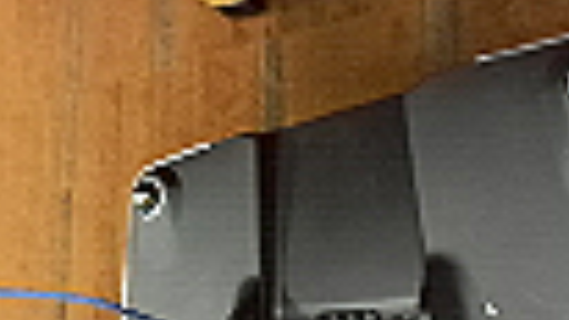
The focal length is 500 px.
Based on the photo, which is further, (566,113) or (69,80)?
(69,80)

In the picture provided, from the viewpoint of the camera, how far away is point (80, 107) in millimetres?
1295

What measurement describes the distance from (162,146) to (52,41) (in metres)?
0.582

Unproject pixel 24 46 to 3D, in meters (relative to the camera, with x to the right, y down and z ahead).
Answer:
(-0.759, -0.331, 1.497)

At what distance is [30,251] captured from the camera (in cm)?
132.7

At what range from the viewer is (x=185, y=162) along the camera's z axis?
2.221 feet

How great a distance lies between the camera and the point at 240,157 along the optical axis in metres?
0.626

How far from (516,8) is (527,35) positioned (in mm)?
48

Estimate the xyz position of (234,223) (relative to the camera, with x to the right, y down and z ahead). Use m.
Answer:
(-0.060, 0.078, 0.606)

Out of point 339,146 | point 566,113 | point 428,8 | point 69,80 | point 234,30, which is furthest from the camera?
point 69,80

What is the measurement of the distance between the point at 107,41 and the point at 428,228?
3.460 feet

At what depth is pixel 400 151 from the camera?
20.70 inches

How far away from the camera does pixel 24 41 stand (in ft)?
4.927

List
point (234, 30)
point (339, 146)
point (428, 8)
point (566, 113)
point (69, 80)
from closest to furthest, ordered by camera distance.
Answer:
point (566, 113) → point (339, 146) → point (428, 8) → point (234, 30) → point (69, 80)

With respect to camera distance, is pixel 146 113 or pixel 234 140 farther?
pixel 146 113

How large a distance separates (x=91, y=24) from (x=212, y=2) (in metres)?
0.534

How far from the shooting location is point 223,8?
1.036 metres

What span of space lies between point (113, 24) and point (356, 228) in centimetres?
97.6

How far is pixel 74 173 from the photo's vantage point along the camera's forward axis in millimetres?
1267

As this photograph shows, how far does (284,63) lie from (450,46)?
303 mm

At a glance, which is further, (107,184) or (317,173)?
(107,184)

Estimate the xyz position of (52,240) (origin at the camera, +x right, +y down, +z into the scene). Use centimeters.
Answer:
(-58.7, 20.4, 127.3)

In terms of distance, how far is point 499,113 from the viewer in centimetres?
45.6
